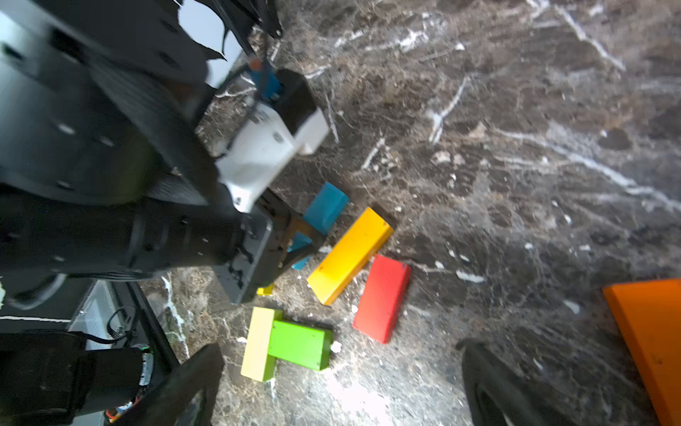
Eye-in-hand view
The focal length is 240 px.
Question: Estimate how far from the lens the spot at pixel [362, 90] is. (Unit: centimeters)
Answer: Roughly 29.7 cm

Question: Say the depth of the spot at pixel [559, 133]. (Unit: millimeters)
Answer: Roughly 183 mm

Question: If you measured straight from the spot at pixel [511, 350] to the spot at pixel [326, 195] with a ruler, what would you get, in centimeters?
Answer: Roughly 18.8 cm

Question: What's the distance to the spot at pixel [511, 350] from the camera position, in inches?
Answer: Roughly 6.2 in

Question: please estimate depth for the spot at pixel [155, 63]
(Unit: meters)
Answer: Roughly 0.076 m

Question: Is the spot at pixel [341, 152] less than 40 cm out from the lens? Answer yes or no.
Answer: Yes

